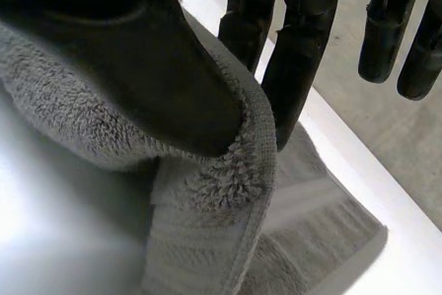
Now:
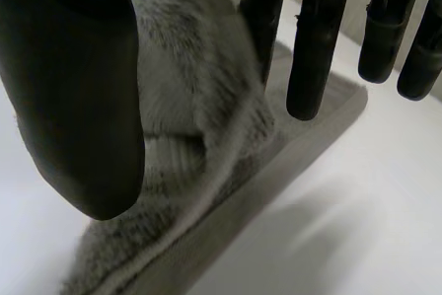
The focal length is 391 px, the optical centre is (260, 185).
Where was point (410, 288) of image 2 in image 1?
out of view
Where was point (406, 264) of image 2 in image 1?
out of view
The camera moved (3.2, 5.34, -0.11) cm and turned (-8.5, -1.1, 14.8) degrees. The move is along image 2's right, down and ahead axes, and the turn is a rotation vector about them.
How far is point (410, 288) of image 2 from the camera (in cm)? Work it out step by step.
In image 1: out of view, so can't triangulate
Depth ≈ 30.4 cm
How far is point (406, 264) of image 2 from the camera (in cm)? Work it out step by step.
In image 1: out of view, so can't triangulate
Depth ≈ 32.1 cm
